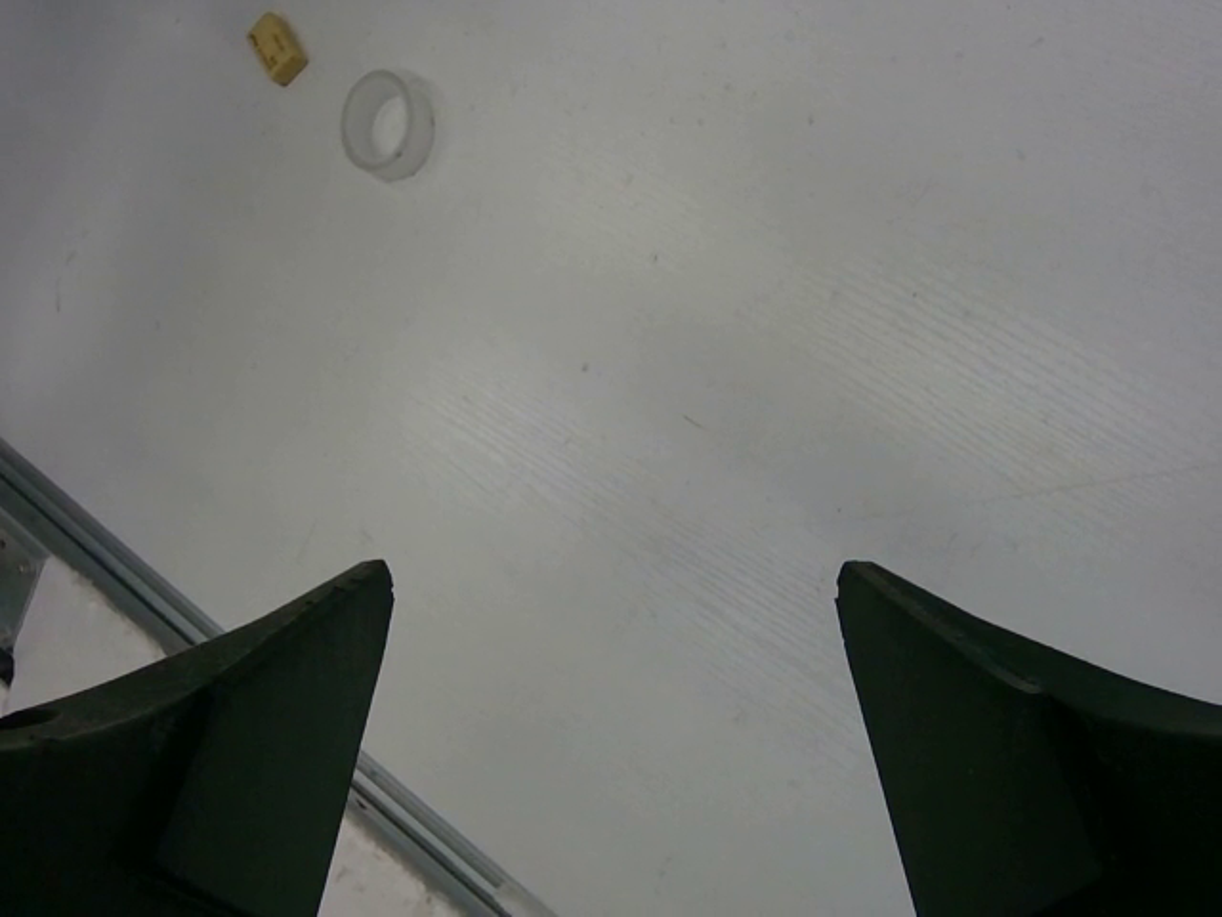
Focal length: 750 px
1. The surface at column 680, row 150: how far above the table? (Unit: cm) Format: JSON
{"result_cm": 0.0}
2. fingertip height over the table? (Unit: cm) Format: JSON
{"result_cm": 22.0}
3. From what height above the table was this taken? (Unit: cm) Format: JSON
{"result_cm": 35.7}
